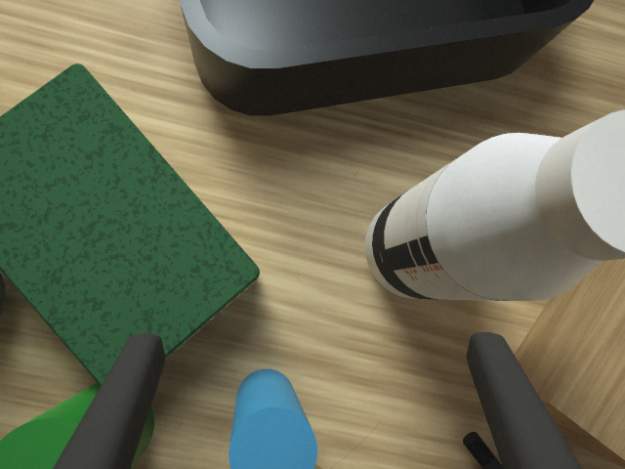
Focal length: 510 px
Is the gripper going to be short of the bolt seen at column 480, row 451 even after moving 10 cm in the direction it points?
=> no
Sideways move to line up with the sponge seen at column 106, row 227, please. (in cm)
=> left by 8 cm
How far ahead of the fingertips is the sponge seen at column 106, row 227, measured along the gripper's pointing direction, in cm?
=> about 9 cm
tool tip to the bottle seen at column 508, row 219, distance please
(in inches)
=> about 2 in
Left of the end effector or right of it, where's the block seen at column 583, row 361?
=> right
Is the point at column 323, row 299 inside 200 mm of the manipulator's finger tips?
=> yes
